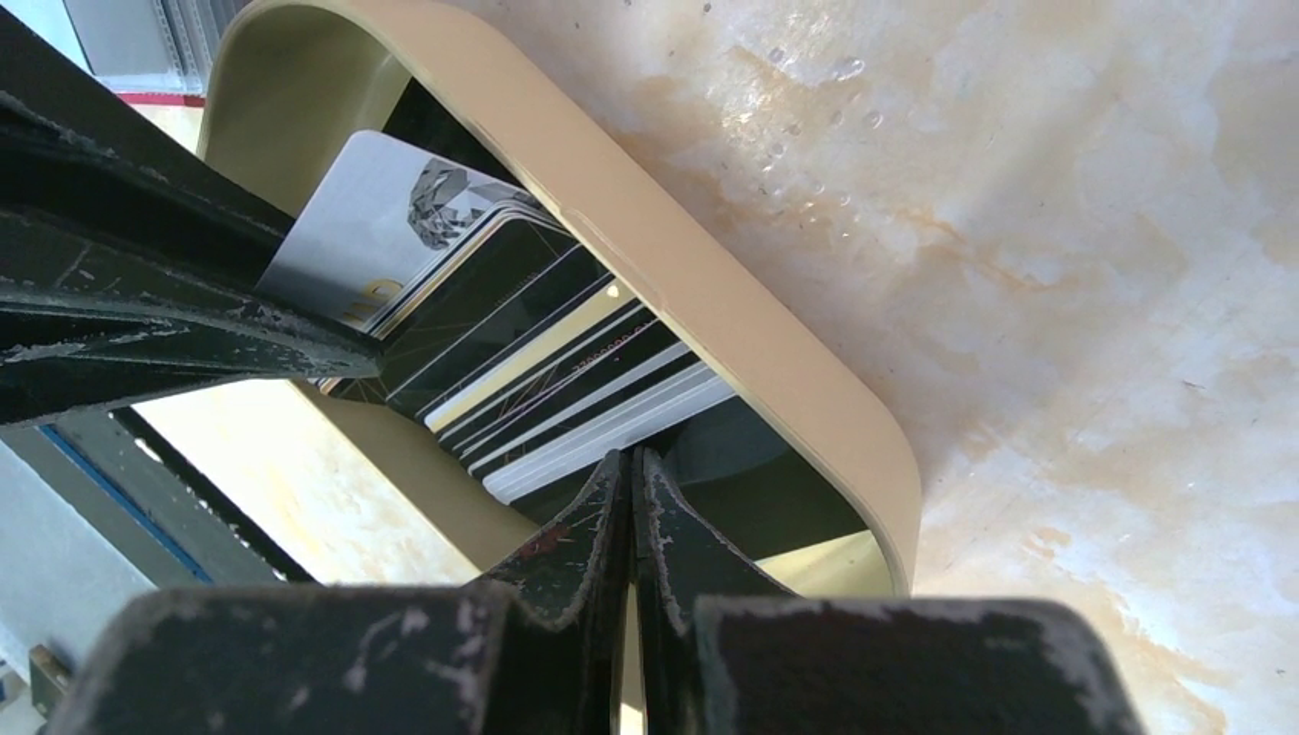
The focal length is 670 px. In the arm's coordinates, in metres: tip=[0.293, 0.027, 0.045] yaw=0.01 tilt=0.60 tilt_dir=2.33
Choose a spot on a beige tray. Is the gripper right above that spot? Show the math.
Beige tray: at (317, 62)
Going straight down, the gripper lands at: (687, 399)
Offset right in the picture ≈ -0.082 m
Offset up in the picture ≈ 0.081 m
Picture right, in the arm's axes = (cos(yaw), sin(yaw)) = (cos(0.01), sin(0.01)) = (1.000, 0.010)
Picture up, in the arm's axes = (-sin(yaw), cos(yaw)) = (-0.010, 1.000)
Move = offset right × picture right + offset up × picture up = -0.082 × (1.000, 0.010) + 0.081 × (-0.010, 1.000) = (-0.083, 0.080) m
New position = tip + move = (0.293, 0.027) + (-0.083, 0.080) = (0.210, 0.107) m
Length of the move = √((-0.083)² + 0.080²) = 0.115 m
Lined up (within 0.02 m)? 0.115 ≥ 0.02, so no
